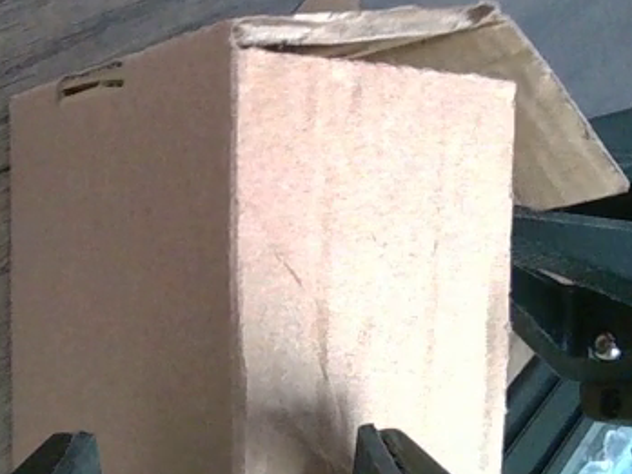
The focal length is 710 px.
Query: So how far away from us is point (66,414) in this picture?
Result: 5.1 in.
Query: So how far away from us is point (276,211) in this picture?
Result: 3.5 in.
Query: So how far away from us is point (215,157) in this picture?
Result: 3.5 in.
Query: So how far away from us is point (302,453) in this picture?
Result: 3.7 in.
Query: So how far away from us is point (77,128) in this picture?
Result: 4.7 in.
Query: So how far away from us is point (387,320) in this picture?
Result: 4.0 in.
